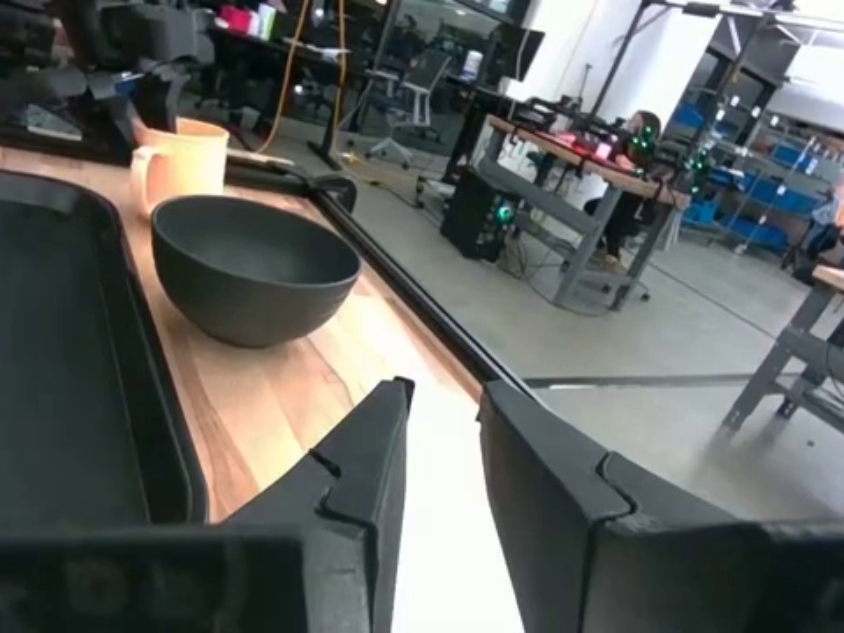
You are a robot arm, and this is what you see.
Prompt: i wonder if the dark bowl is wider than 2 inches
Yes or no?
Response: Yes

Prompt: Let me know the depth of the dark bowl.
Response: Around 18.7 inches.

